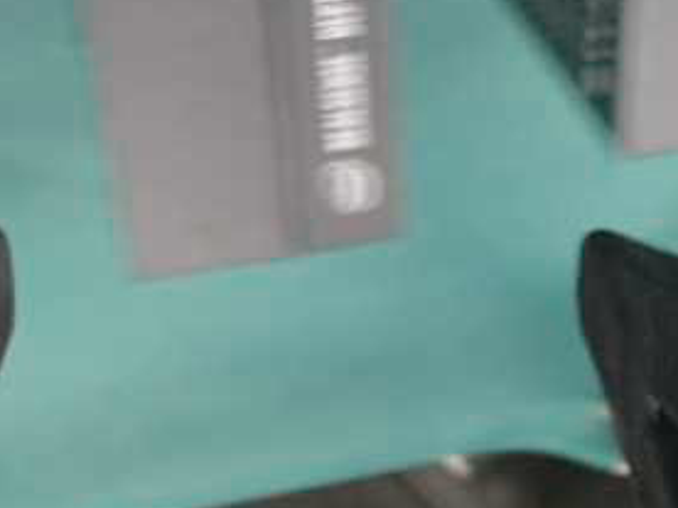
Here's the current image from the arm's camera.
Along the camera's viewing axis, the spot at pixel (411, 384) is 44.0cm out.
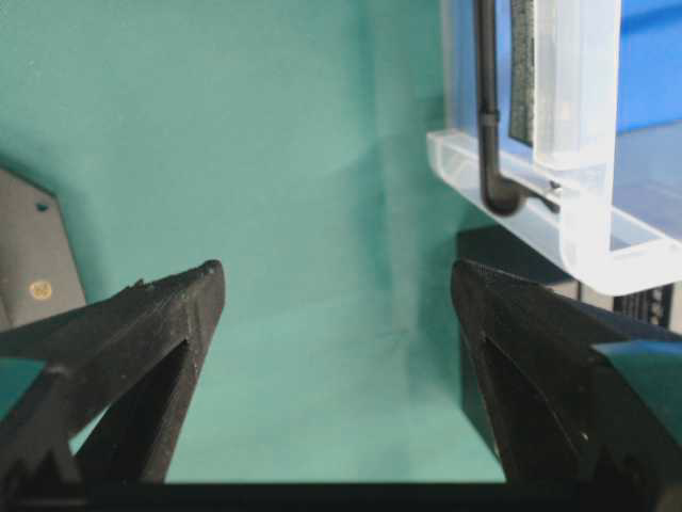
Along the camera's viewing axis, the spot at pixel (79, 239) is 37.2cm out.
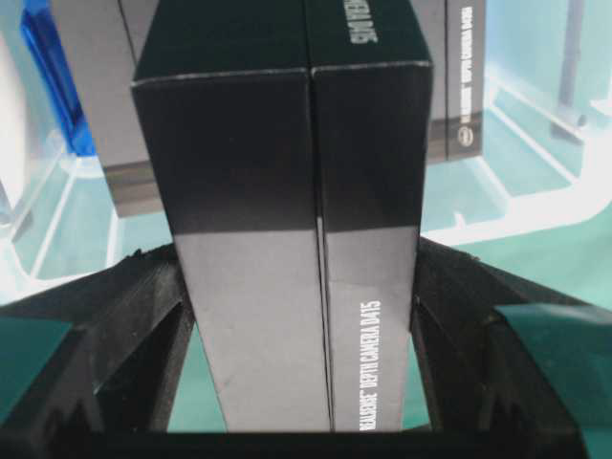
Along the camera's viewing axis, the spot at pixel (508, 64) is 39.6cm out.
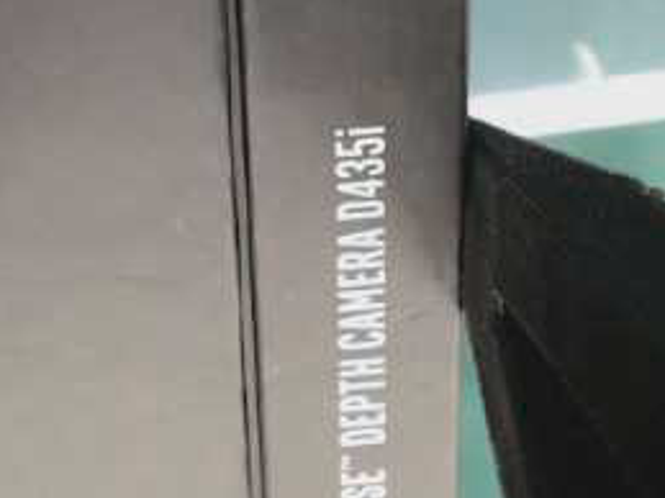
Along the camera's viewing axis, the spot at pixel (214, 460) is 17.0cm out.
